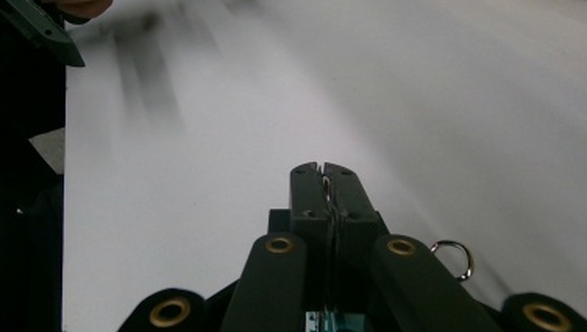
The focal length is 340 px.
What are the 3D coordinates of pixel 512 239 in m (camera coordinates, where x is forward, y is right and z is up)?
(0.118, 0.076, -0.025)

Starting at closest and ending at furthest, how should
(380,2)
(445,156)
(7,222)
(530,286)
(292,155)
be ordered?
(530,286) → (445,156) → (292,155) → (380,2) → (7,222)

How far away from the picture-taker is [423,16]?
193 mm

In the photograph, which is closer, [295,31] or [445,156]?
[445,156]

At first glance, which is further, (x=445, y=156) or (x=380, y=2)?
(x=380, y=2)

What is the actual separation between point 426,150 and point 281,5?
0.161m

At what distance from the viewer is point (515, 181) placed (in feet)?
0.421

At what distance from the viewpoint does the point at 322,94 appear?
0.603 ft

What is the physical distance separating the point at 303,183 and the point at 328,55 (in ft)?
0.412

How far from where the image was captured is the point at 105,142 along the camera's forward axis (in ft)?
0.718

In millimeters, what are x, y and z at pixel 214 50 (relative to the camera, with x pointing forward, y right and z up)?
(239, -56, 82)

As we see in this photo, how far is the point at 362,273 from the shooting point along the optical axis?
0.255ft

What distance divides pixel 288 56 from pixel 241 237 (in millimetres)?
118

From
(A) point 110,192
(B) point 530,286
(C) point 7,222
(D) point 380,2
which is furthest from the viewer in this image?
(C) point 7,222

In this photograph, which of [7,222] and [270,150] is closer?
[270,150]

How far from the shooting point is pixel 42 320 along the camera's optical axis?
21.0 cm

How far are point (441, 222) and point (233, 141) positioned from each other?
11.0cm

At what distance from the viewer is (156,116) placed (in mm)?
218

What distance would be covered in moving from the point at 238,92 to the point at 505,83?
13.9 centimetres

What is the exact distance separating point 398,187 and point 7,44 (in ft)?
1.202

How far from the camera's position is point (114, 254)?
6.55 inches

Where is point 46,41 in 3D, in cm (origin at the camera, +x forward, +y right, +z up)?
(17.0, -12.7, 6.4)

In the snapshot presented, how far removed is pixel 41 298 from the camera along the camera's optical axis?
0.221 meters
